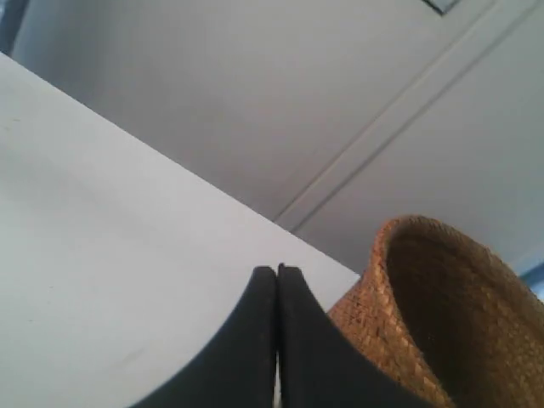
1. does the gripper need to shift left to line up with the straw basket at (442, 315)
Nope
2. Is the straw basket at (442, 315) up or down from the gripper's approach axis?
Move the gripper down.
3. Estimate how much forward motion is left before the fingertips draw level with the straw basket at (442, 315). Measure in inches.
It's 12in.
